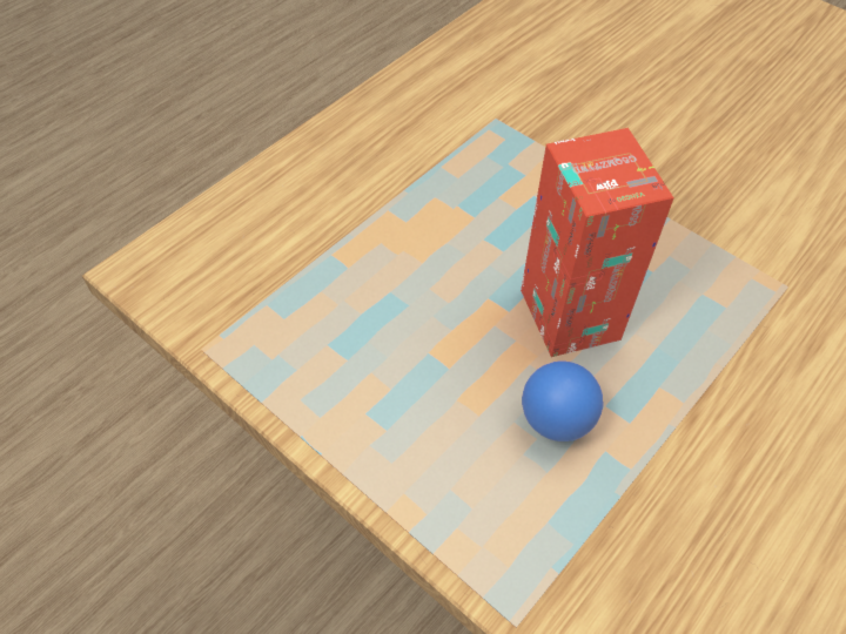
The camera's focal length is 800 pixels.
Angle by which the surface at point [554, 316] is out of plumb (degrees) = 0
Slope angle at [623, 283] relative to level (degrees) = 90
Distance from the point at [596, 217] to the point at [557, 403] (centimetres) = 12.9
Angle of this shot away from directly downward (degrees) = 36
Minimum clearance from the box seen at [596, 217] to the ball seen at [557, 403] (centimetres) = 2.6
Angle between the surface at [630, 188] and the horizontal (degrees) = 0
